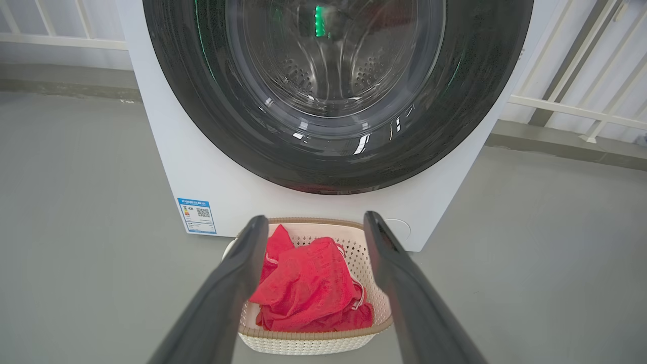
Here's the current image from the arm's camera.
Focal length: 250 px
1. Looking at this photo, is pixel (255, 60) or pixel (513, 49) farther from where the picture was taken?
A. pixel (255, 60)
B. pixel (513, 49)
A
2. Looking at this photo, is pixel (503, 18) or pixel (135, 317) farther from where the picture was taken?
A. pixel (135, 317)
B. pixel (503, 18)
A
3. Looking at this photo, is pixel (499, 18) or pixel (129, 96) farther from where the picture was taken?
A. pixel (129, 96)
B. pixel (499, 18)
A
4. Quick one: depth of pixel (253, 93)?
A. 37.0 cm
B. 23.1 cm
A
5. What is the direct line distance between pixel (129, 96) and pixel (503, 18)?
A. 508.3 cm
B. 234.1 cm
C. 107.8 cm
C
